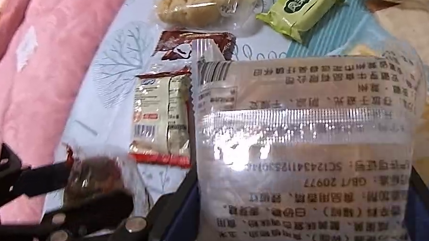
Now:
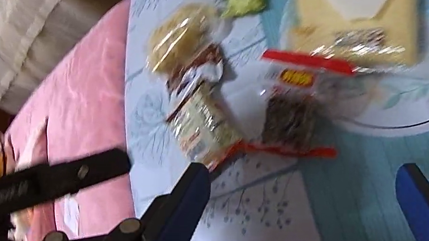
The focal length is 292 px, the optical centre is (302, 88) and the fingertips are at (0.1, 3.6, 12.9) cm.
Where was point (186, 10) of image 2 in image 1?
out of view
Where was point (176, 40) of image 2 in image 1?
[194, 4]
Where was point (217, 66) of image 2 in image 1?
[213, 66]
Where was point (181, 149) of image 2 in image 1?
[132, 116]
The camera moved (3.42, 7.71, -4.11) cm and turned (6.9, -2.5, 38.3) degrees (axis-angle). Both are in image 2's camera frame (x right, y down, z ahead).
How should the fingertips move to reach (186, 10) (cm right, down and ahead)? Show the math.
Same point in image 1: out of view, so can't triangulate
Depth by eye ~ 30.8 cm
Right of the camera ~ -13.4 cm
Down from the camera ~ -8.9 cm
From the fingertips = (right, down, depth) - fingertips = (-13.4, -8.9, 30.8) - (0.1, 3.6, 12.9) = (-13.5, -12.5, 17.9) cm
Between the fingers? no
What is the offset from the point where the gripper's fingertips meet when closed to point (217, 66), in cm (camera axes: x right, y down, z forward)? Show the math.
Same point in image 1: (213, 66)
Lens distortion: small
With the camera's turn undone = (213, 66) rotated by (-6.9, 2.5, -38.3) degrees = (242, 154)
Parallax in y = 154 - 66 = 88 px
Pixels from centre = 154 - 88 = 66 px
Depth = (focal length * move down - pixels from centre * move ahead) / parallax = (292 * 7.71 - 66 * (-4.11)) / 88 = (2251.32 - (-271.26)) / 88 = 2522.58 / 88 = 28.7 cm
Right of the camera ~ -8.6 cm
Down from the camera ~ -2.2 cm
From the fingertips = (right, down, depth) - fingertips = (-8.6, -2.2, 28.7) - (0.1, 3.6, 12.9) = (-8.7, -5.8, 15.8) cm
Between the fingers? no
